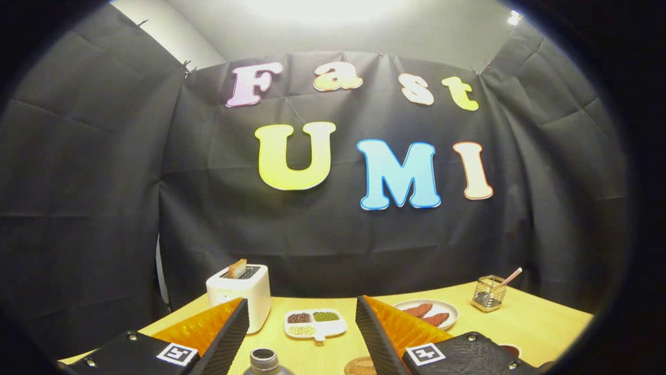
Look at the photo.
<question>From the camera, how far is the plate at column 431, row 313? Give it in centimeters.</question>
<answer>45.8 centimeters</answer>
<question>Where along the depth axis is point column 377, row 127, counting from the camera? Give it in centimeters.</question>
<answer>86.5 centimeters</answer>
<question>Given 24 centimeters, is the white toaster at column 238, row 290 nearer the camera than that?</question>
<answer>No</answer>
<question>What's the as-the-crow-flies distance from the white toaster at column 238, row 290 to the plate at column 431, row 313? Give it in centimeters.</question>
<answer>49.1 centimeters</answer>
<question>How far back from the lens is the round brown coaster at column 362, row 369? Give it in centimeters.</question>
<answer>25.5 centimeters</answer>
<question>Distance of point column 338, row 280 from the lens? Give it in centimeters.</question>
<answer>71.6 centimeters</answer>
